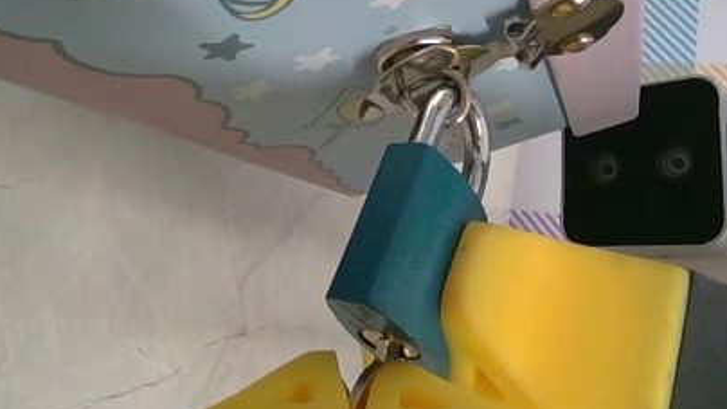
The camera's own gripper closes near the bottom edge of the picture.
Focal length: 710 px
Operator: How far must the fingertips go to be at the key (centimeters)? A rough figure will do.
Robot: 1 cm
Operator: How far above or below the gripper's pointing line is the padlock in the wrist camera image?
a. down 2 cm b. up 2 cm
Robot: b
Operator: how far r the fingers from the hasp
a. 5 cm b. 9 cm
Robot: a
